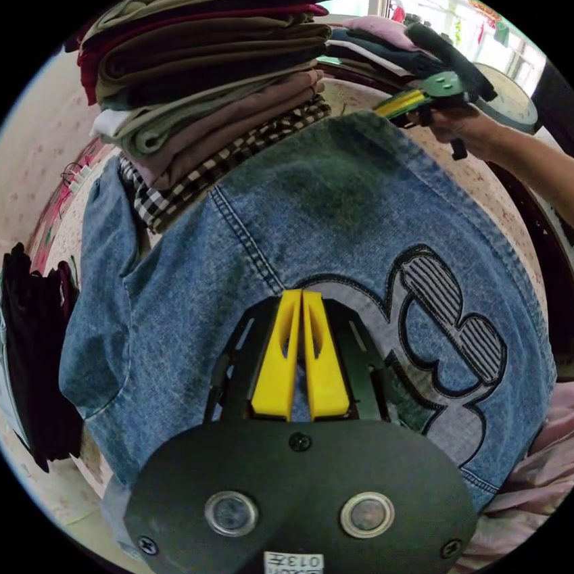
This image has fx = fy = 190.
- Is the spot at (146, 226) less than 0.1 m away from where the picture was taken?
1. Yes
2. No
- 2.
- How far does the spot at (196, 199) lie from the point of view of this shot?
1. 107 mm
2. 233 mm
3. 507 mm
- 2.
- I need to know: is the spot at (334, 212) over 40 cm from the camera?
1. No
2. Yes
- 1.
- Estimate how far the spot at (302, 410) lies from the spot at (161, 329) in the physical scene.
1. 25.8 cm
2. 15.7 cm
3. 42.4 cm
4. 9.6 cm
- 2.
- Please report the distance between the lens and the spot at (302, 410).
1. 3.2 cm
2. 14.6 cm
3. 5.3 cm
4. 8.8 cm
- 2.
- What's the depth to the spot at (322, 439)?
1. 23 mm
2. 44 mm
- 2.
